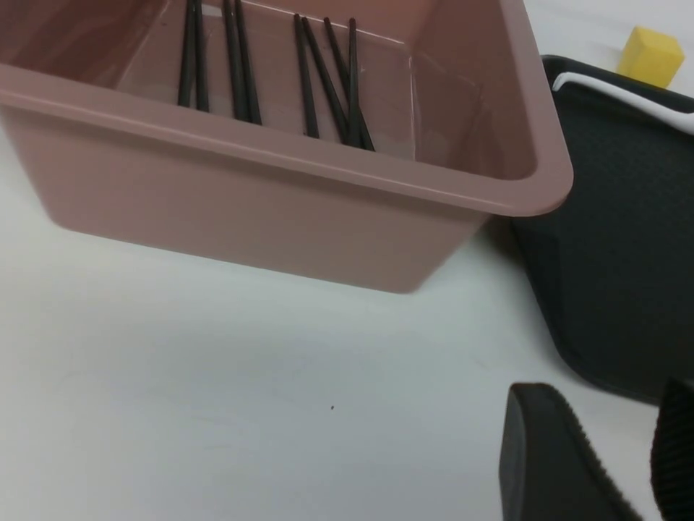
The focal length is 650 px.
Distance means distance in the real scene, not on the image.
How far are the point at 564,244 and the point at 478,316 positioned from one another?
73 millimetres

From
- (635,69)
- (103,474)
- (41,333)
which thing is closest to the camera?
(103,474)

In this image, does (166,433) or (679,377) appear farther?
(679,377)

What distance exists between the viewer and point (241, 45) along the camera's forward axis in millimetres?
405

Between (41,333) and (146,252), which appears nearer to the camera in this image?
(41,333)

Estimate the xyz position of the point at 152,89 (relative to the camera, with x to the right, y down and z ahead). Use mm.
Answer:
(-106, -93, 359)

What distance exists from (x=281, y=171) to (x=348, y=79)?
0.686 ft

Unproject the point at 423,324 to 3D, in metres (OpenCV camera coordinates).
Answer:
(0.035, 0.029, 0.295)

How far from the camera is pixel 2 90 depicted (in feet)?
0.640

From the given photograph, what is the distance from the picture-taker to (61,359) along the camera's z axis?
0.239 meters

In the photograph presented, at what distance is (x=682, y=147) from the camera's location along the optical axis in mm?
454

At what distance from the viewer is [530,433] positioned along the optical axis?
3.69 inches

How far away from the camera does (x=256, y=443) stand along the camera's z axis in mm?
235

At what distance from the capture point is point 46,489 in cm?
20.8

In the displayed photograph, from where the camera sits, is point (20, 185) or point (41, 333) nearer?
point (41, 333)

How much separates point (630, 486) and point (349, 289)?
0.142 metres

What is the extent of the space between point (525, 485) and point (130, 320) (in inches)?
8.06

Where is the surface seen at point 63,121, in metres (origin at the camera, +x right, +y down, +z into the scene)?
(-0.091, -0.045, 0.214)

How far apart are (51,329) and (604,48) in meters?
0.492

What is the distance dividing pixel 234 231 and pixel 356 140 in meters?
0.130

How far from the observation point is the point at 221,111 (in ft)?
1.185

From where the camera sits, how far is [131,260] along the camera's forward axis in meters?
0.277

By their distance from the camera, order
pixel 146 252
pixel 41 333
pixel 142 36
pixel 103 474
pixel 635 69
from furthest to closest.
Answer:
pixel 635 69 > pixel 142 36 > pixel 146 252 > pixel 41 333 > pixel 103 474
